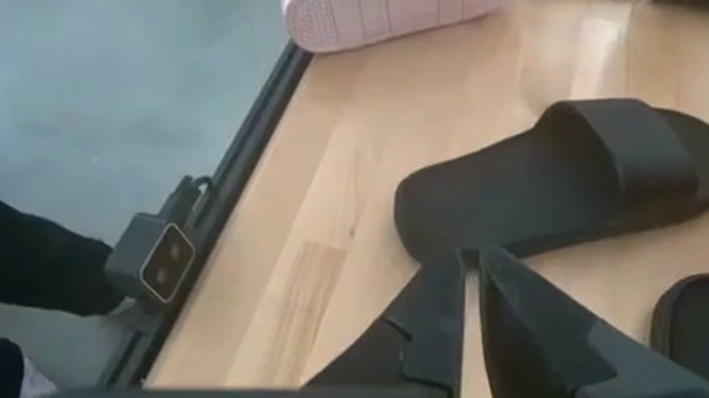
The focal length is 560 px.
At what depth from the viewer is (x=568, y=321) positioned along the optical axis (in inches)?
2.79

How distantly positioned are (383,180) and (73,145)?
55.18 inches

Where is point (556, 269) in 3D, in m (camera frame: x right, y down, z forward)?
(0.147, 0.052, 0.395)

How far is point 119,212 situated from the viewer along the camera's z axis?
4.849 feet

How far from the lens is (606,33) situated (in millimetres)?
520

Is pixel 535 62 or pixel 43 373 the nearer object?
pixel 535 62

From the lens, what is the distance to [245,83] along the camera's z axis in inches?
66.16

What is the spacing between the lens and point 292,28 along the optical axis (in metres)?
0.495

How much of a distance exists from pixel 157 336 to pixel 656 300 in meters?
0.344

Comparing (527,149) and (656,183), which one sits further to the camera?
(527,149)

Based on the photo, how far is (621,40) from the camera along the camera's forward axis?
513 millimetres

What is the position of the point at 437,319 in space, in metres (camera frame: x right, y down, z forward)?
(0.011, 0.016, 0.073)

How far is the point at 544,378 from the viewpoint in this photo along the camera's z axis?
67 mm

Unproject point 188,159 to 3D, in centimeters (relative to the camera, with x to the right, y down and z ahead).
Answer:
(-43.2, -10.6, 154.8)

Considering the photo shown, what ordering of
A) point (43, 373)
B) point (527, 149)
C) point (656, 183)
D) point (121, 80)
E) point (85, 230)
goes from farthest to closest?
point (121, 80) → point (85, 230) → point (43, 373) → point (527, 149) → point (656, 183)

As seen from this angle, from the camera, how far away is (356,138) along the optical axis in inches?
18.72

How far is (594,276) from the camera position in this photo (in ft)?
1.278

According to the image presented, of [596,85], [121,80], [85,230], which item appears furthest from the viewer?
[121,80]

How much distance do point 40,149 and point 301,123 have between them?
137.5 cm

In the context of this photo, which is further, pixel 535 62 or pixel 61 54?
pixel 61 54

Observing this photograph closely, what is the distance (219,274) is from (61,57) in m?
1.657

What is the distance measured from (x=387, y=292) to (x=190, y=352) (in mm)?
136

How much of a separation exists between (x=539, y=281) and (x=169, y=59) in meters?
1.824
